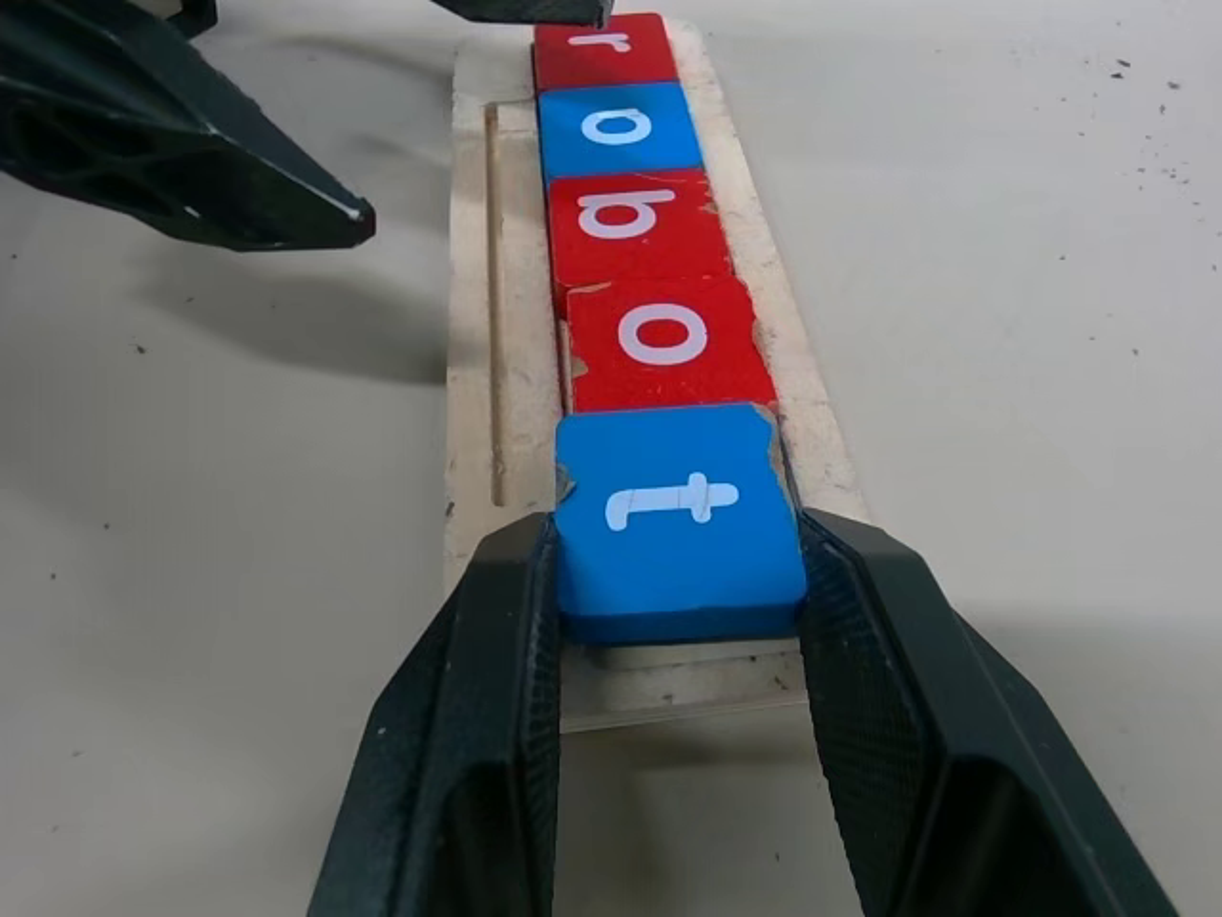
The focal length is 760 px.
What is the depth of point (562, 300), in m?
0.125
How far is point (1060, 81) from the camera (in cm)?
17.4
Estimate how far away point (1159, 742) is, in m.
0.091
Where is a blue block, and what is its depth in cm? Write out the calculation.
Pixel: (676, 524)
Edges: (558, 529), (793, 518)
Span in the image = √((793 − 558)² + (529 − 518)²) = 235 px
Actual span ≈ 2.8 cm
Distance = focal length × actual span ÷ span in the image = 760 × 2.8 ÷ 235 = 9.1 cm
